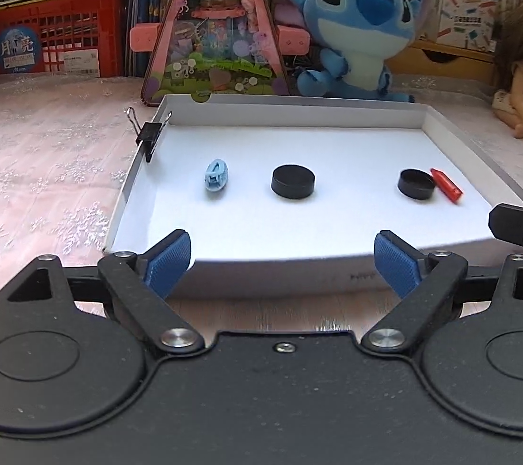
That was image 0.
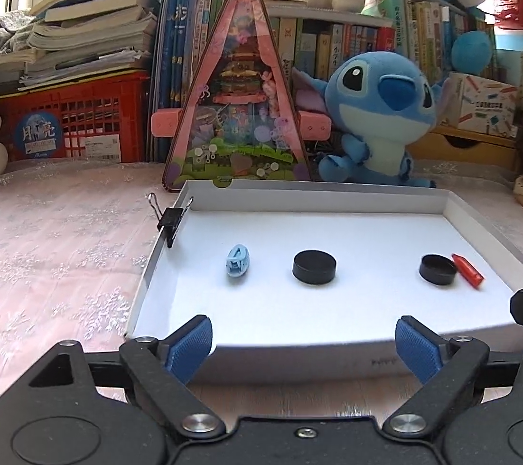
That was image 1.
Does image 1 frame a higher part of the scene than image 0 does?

yes

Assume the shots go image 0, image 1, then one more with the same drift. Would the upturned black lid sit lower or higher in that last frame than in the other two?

lower

